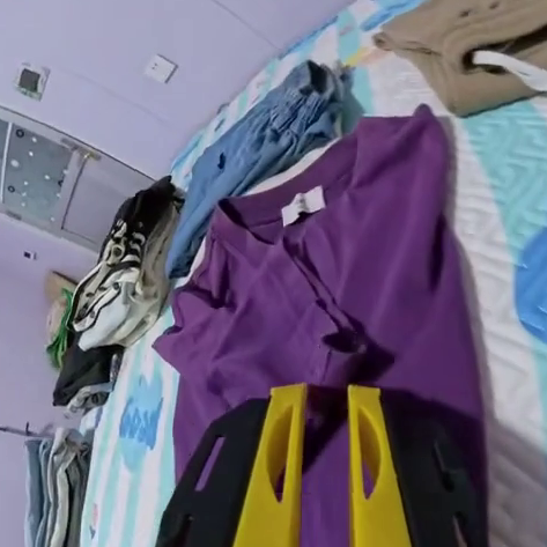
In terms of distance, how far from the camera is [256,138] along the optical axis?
0.43 meters

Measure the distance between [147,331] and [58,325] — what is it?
2.18m

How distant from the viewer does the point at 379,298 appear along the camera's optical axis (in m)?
0.21

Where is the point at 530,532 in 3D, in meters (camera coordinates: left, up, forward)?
(-0.112, -0.102, 0.078)

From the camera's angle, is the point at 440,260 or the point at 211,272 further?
the point at 211,272

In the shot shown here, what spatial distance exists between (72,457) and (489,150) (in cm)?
100.0

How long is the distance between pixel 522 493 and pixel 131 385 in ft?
2.35

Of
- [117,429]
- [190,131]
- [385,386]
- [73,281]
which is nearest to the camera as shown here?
[385,386]

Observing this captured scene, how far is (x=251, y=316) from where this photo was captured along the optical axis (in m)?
0.29

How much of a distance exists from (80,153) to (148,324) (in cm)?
141.1

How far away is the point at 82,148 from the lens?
1.56m

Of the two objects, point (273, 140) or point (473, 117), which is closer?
point (473, 117)

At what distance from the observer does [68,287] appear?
7.955 ft

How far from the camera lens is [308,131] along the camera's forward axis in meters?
0.38

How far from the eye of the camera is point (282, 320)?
266 millimetres

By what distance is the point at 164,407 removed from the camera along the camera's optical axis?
0.46 m

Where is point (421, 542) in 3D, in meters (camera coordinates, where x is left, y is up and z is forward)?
(-0.031, -0.054, 0.046)

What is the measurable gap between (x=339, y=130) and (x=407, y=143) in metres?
0.14

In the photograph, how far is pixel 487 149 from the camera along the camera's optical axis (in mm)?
219

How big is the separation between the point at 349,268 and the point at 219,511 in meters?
0.21

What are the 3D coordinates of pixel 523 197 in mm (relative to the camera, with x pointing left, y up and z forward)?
(-157, 64, 178)

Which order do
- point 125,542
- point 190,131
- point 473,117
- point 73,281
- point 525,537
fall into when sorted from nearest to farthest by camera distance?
point 525,537 < point 473,117 < point 125,542 < point 190,131 < point 73,281

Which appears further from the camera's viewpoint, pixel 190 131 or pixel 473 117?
pixel 190 131
